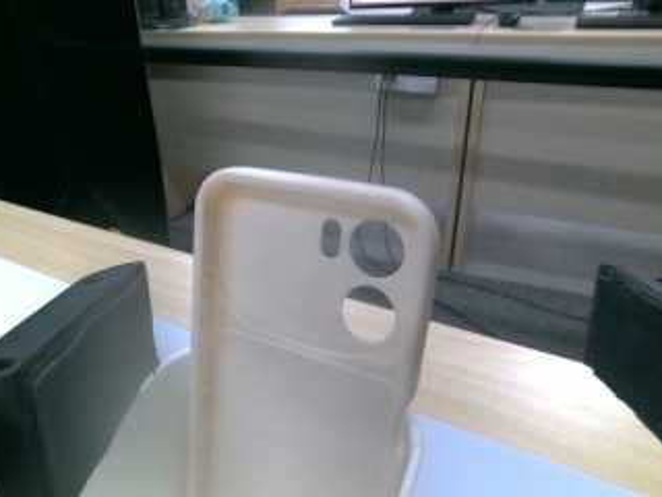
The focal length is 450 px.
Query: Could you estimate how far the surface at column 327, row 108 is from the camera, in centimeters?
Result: Estimated at 137 centimeters.
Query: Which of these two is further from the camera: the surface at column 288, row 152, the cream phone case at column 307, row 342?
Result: The surface at column 288, row 152 is the more distant one.
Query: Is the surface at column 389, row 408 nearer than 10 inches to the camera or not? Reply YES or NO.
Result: YES
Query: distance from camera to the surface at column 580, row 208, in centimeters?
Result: Somewhere near 123 centimeters.
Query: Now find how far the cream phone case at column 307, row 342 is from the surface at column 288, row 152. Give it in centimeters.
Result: Around 142 centimeters, point to point.
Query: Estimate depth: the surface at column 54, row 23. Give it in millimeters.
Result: Somewhere near 1202 millimeters.
